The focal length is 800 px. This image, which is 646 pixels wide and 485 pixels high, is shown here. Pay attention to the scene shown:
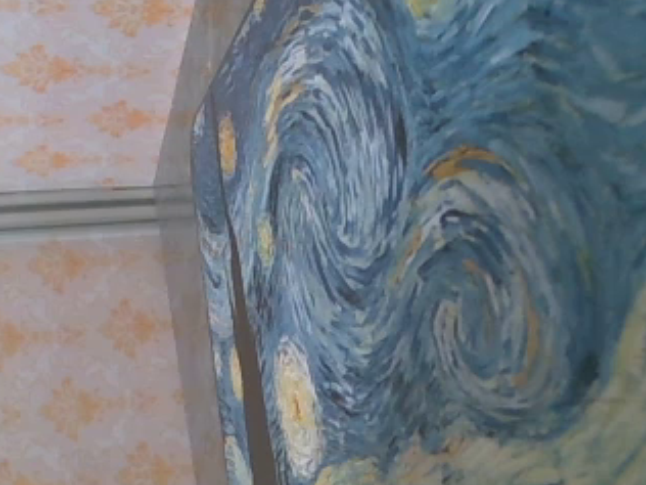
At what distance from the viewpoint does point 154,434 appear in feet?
2.38

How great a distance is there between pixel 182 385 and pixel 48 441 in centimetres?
13.4

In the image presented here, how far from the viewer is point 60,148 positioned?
0.69 metres

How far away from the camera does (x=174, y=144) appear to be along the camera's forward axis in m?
0.64

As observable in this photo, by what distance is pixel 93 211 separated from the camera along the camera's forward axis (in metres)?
0.77

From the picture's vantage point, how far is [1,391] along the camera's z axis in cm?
70.1

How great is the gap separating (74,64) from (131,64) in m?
0.04

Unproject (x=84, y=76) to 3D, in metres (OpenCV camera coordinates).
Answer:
(-0.178, -0.123, 0.598)

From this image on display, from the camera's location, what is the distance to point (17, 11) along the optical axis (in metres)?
0.52

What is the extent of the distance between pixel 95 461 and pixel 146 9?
1.306ft

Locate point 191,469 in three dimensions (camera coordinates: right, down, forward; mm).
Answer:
(-123, 211, 723)

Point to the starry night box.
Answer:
(532, 193)

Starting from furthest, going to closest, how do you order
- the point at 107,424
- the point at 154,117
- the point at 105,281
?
1. the point at 105,281
2. the point at 107,424
3. the point at 154,117

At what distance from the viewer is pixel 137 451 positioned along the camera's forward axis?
2.351 ft

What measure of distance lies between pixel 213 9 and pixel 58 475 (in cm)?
43.9

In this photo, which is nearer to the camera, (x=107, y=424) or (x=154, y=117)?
(x=154, y=117)

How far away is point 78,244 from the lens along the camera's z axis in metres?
0.77
